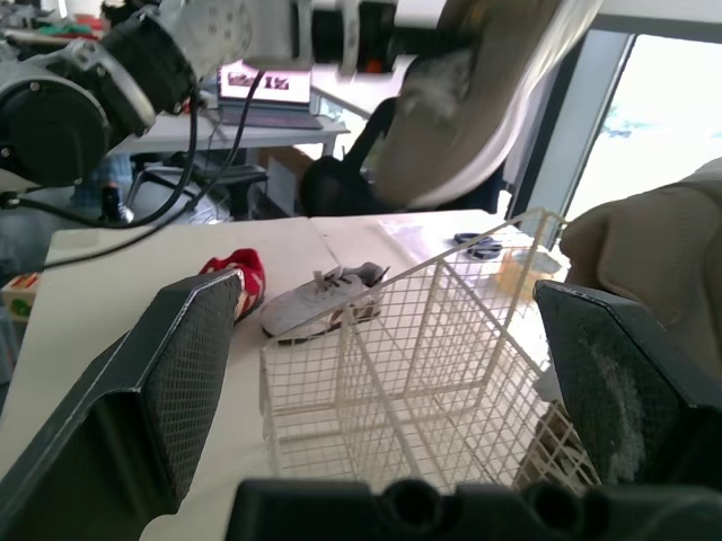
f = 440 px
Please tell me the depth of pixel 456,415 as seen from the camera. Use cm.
around 43cm
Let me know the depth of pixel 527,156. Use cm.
around 101cm
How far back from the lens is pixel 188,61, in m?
around 0.30m
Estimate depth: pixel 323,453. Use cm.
around 38cm
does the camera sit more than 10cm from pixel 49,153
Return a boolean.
true
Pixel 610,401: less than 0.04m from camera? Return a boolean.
false
